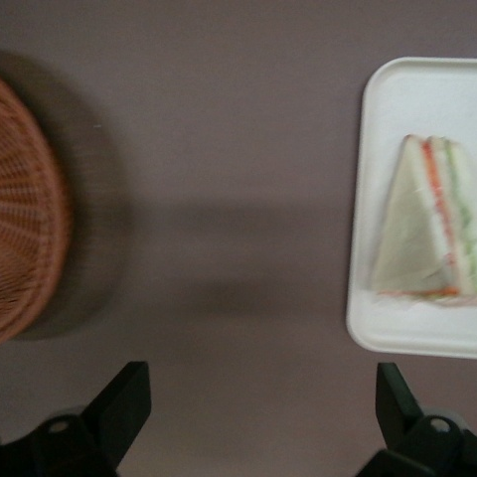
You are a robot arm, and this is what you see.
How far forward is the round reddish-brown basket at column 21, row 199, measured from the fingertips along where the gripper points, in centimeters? 22 centimeters
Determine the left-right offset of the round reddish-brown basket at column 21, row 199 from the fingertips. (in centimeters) Left by 25 centimeters
